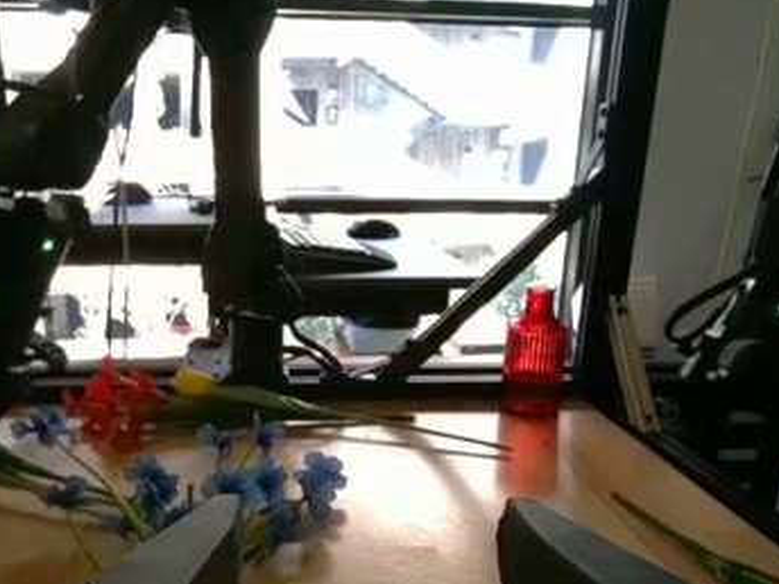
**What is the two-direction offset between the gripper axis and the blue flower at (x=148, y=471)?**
5.0 in to the left, then 6.9 in down

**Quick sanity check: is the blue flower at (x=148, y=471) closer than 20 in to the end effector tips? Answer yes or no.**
Yes

